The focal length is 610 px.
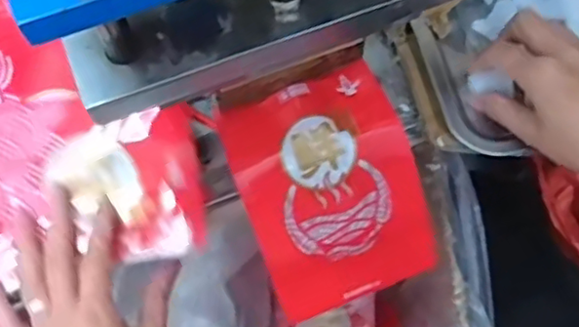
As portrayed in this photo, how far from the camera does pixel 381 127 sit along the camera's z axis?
1.330 ft

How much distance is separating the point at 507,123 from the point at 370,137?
0.10 metres

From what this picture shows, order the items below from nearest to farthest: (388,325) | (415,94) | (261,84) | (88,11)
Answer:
(88,11)
(261,84)
(415,94)
(388,325)

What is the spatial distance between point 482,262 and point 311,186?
23.7 cm

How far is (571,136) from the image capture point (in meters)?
0.38

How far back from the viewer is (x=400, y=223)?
0.42 meters

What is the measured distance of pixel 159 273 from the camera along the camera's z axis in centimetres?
41.5

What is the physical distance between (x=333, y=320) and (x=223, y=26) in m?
0.47

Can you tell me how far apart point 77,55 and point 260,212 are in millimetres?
146

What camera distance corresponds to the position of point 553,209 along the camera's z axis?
919mm

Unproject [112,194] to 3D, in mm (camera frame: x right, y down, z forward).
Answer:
(-120, 22, 420)

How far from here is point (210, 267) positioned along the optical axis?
54.1 centimetres

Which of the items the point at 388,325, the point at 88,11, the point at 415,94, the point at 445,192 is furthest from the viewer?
the point at 388,325

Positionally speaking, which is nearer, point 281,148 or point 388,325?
point 281,148

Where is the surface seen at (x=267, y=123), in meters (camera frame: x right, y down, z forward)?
(-0.014, -0.026, 0.406)

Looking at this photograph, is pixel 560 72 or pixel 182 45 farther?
pixel 560 72

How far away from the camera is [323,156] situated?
0.40m

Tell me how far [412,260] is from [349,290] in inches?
1.98

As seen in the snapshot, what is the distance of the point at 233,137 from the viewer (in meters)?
0.40

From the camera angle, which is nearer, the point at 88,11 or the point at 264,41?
the point at 88,11

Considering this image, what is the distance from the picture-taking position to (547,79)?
15.12 inches

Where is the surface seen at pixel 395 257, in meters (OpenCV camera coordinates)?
(0.076, 0.067, 0.426)

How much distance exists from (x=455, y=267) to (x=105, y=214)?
30.5 centimetres
